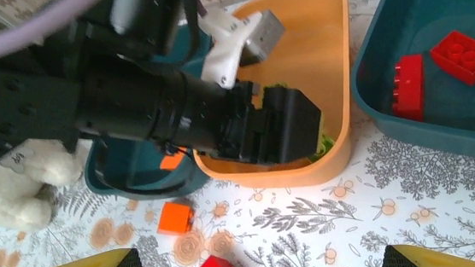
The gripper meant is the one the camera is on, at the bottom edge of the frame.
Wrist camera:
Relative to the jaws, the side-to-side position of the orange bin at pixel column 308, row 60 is 6.5 centimetres right.
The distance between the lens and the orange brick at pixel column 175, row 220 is 37.6 centimetres.
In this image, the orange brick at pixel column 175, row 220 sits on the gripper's left.
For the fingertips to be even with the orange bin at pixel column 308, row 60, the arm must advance 35.2 centimetres.
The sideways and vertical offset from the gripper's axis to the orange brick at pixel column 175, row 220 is 9.3 centimetres left and 17.4 centimetres down.
